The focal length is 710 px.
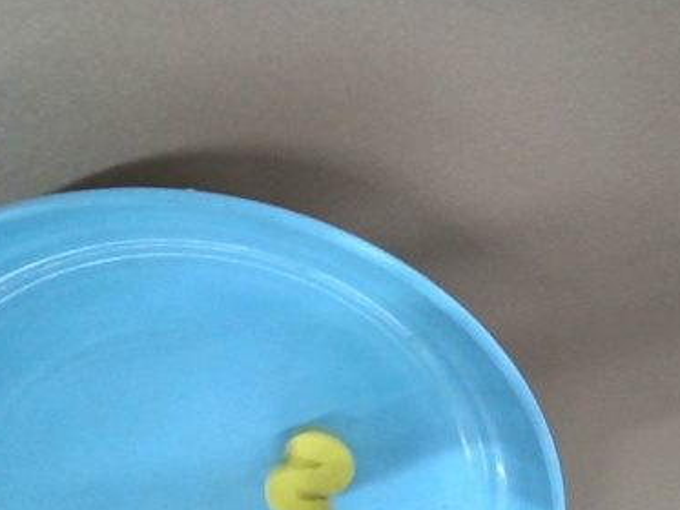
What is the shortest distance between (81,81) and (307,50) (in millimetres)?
50

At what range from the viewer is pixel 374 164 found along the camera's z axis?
167mm

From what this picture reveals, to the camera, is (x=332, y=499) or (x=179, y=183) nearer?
(x=179, y=183)

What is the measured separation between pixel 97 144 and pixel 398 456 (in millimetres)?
108

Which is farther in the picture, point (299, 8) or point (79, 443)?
point (79, 443)

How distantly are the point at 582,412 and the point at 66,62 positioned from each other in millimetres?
155

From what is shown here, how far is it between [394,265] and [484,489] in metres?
0.077

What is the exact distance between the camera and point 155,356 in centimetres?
17.6

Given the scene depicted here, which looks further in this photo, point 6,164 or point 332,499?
point 332,499

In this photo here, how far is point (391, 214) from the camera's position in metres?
0.171

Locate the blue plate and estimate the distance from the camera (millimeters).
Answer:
(13, 419), 181 millimeters

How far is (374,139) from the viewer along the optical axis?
165mm

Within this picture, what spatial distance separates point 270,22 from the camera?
15.6cm

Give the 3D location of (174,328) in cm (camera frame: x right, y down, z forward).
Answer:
(-4.1, 1.8, 17.4)

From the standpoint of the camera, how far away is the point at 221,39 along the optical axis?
15.7cm

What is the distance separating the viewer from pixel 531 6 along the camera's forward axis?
0.156 meters

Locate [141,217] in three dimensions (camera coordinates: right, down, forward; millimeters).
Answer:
(-43, -8, 156)

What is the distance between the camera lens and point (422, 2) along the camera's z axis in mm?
156
